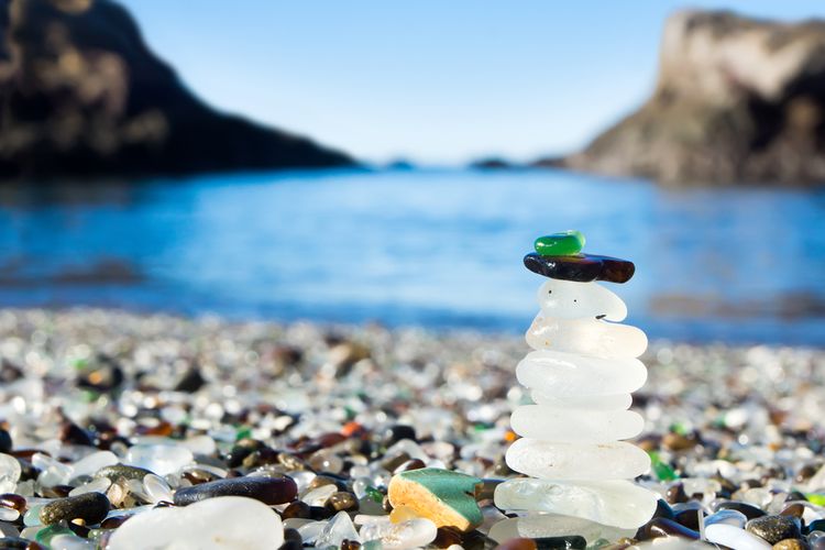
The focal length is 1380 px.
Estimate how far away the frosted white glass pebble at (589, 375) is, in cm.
22.8
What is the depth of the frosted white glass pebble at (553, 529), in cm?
22.6
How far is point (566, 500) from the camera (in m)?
0.229
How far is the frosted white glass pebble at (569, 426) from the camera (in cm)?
22.8
